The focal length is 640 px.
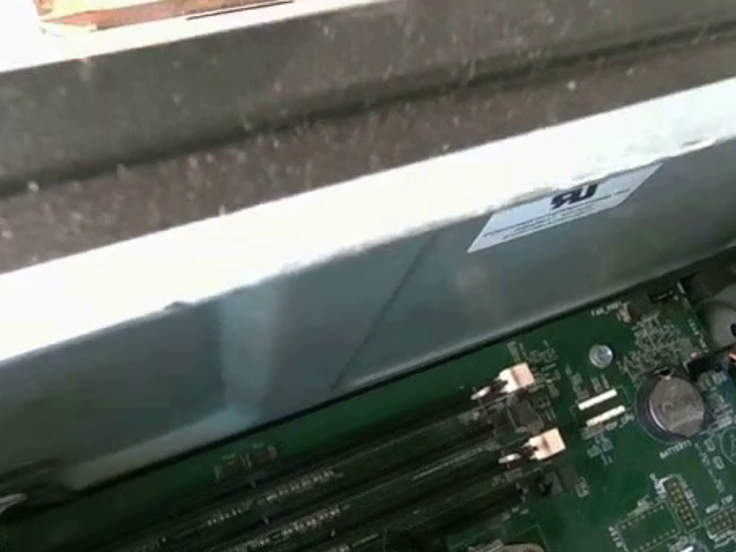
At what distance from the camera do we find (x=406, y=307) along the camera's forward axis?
0.401 feet

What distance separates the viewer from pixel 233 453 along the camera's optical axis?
0.178m

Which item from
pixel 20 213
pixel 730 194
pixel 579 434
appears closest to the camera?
pixel 20 213

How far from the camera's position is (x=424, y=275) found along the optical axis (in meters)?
0.107

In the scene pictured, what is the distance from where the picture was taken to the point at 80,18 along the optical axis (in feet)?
0.776

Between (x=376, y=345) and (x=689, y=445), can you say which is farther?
(x=689, y=445)

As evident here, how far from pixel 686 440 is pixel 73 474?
18.6 cm

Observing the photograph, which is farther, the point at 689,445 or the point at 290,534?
the point at 689,445

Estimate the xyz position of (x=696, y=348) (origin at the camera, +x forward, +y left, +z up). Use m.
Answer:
(0.220, -0.114, -0.025)

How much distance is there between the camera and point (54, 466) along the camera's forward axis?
15.5 centimetres

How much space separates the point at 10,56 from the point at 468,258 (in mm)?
203

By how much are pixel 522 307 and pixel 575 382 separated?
0.047 metres

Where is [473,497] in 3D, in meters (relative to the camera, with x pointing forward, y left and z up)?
(0.183, -0.031, -0.064)

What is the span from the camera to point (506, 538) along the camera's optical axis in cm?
18.3

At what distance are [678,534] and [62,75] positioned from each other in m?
0.213

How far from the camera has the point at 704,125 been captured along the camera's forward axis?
5.4cm

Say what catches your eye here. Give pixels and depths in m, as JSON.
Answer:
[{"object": "case wall", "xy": [99, 312], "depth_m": 0.039}]

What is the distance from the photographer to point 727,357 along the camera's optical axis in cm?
20.4
